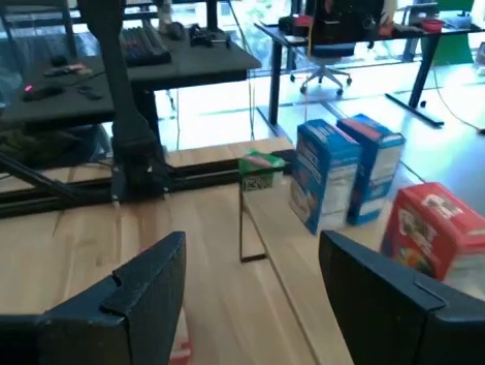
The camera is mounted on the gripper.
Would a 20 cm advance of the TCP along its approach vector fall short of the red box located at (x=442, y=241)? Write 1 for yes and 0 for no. 0
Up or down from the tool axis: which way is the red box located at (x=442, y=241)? down
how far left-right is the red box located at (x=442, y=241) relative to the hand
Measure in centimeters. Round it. right by 16 cm
